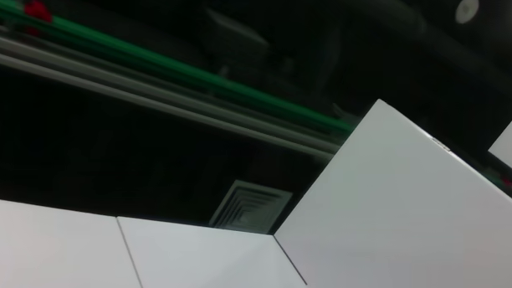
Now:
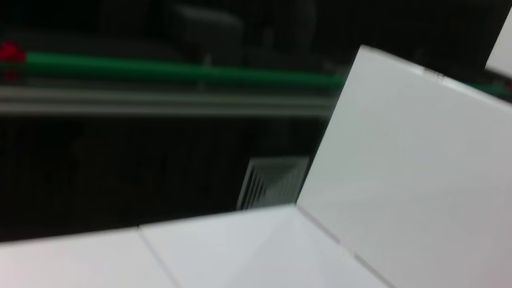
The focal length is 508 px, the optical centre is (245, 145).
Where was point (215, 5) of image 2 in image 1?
[245, 22]
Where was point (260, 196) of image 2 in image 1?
[234, 219]
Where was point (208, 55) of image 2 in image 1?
[226, 67]
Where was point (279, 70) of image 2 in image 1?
[288, 101]
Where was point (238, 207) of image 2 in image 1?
[210, 224]
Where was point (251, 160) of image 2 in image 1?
[236, 181]
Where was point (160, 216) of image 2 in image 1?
[133, 209]
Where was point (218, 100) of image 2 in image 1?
[223, 113]
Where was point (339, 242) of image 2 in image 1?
[306, 282]
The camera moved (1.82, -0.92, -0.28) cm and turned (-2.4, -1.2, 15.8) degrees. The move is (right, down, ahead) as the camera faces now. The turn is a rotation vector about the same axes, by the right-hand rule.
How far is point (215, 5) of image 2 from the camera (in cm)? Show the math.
Same point in image 1: (245, 22)
Lens distortion: small
With the camera's turn undone = (245, 22) rotated by (2.4, 1.2, -15.8) degrees = (219, 3)
Parallax in x = 219 − 215 = 4 px, too small to triangulate
Depth ≈ 235.4 cm
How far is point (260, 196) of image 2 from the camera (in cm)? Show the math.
Same point in image 1: (234, 219)
Lens distortion: small
With the camera's turn undone = (234, 219) rotated by (2.4, 1.2, -15.8) degrees = (262, 196)
Parallax in x = 262 − 260 = 2 px, too small to triangulate
Depth ≈ 276.5 cm
